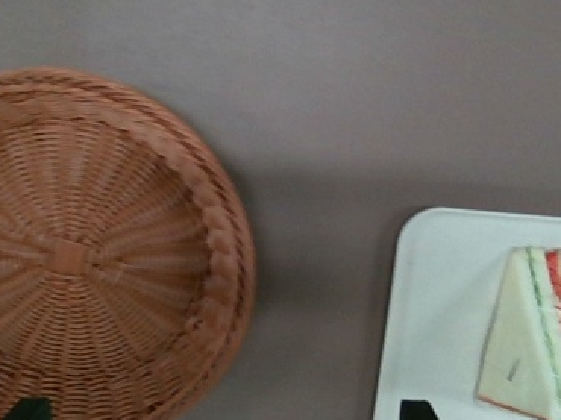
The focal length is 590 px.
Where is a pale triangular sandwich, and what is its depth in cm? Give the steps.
Position in the image: (537, 372)
Endpoints: (538, 247), (538, 417)
Size in pixels = 417 - 247 = 170 px
Real size: about 14.0 cm
Depth = focal length * real size / size in pixels = 590 * 14.0 / 170 = 48.6 cm
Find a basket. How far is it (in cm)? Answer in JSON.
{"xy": [55, 241], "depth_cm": 47.4}
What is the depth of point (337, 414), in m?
0.529
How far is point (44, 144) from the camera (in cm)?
45.6
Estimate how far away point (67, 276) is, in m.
0.479
